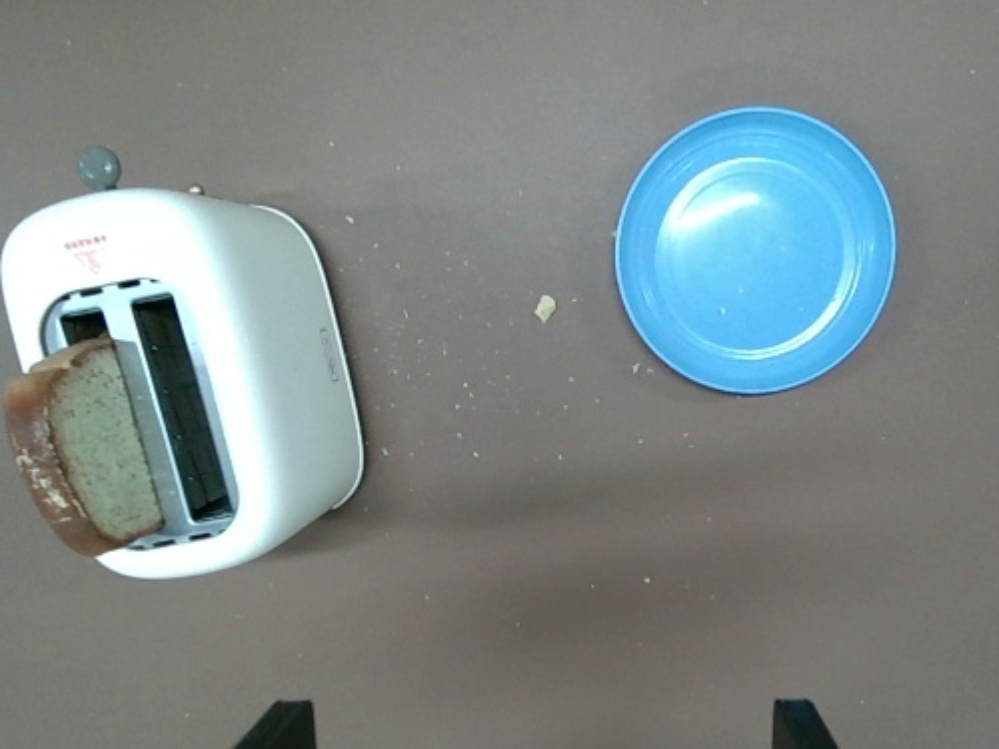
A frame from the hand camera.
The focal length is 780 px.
<question>From the point of view of a person staring straight into this camera, is the toaster toward their left or right?</question>
<answer>right</answer>
<question>Seen from the camera, to align the gripper with the toaster, should I move the toaster right or left?</question>
<answer>right</answer>
